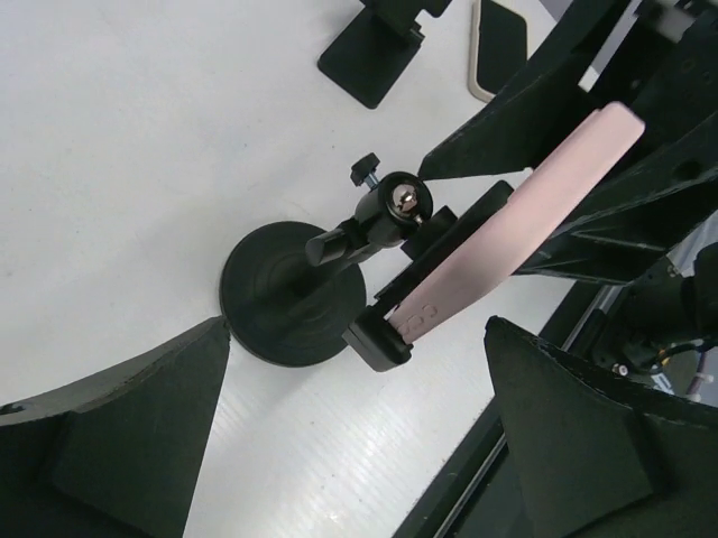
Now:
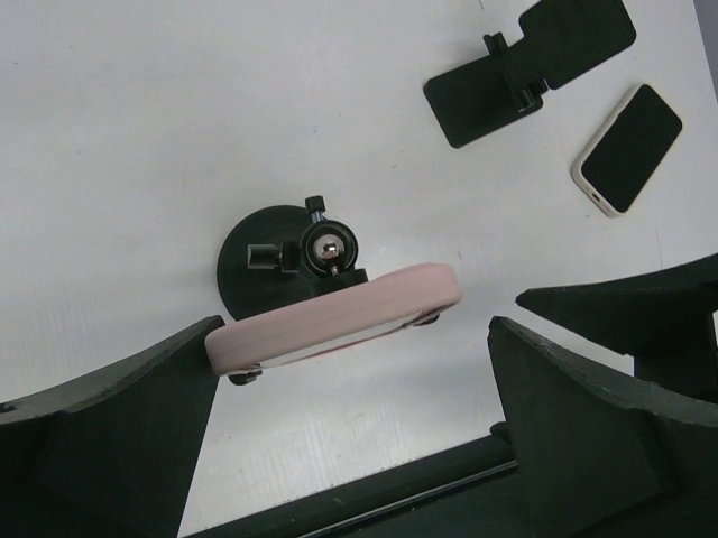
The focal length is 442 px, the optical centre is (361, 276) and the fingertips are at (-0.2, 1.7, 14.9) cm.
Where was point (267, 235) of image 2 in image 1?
[265, 259]
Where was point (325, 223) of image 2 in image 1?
[391, 175]
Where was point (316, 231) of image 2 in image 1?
[387, 186]
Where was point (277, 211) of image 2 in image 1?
[261, 233]
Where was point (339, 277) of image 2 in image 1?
[427, 224]
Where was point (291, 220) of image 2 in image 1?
[280, 236]
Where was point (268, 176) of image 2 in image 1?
[226, 206]
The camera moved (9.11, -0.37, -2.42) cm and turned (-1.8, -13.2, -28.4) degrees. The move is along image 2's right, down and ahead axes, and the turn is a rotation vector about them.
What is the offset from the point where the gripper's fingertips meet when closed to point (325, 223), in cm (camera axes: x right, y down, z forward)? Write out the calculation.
Match in image 1: (391, 175)
Lens distortion: small
Without the rotation = (391, 175) rotated by (1.8, 13.2, 28.4) degrees = (545, 209)
Shift in x = 545 - 325 = 220 px
Pixels from centre = 545 - 361 = 184 px
Depth = (focal length * move right - pixels from centre * move ahead) / shift = (442 * 9.11 - 184 * (-2.42)) / 220 = (4026.62 - (-445.28)) / 220 = 4471.9 / 220 = 20.3 cm
Right of the camera = (x - centre x) * depth / focal length = (325 - 361) * 20.3 / 442 = -1.7 cm
Down from the camera = (y - centre y) * depth / focal length = (223 - 276) * 20.3 / 442 = -2.4 cm
Offset = (right, down, depth) - fingertips = (-1.7, -2.4, 20.3) - (-0.2, 1.7, 14.9) = (-1.5, -4.1, 5.4) cm
Between the fingers? no
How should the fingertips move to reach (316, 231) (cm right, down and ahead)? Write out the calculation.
Match in image 1: (387, 186)
Lens distortion: small
Without the rotation = (387, 186) rotated by (1.8, 13.2, 28.4) degrees = (535, 217)
Shift in x = 535 - 316 = 219 px
Pixels from centre = 535 - 361 = 174 px
Depth = (focal length * move right - pixels from centre * move ahead) / shift = (442 * 9.11 - 174 * (-2.42)) / 219 = (4026.62 - (-421.08)) / 219 = 4447.7 / 219 = 20.3 cm
Right of the camera = (x - centre x) * depth / focal length = (316 - 361) * 20.3 / 442 = -2.1 cm
Down from the camera = (y - centre y) * depth / focal length = (231 - 276) * 20.3 / 442 = -2.1 cm
Offset = (right, down, depth) - fingertips = (-2.1, -2.1, 20.3) - (-0.2, 1.7, 14.9) = (-1.9, -3.8, 5.4) cm
Between the fingers? no
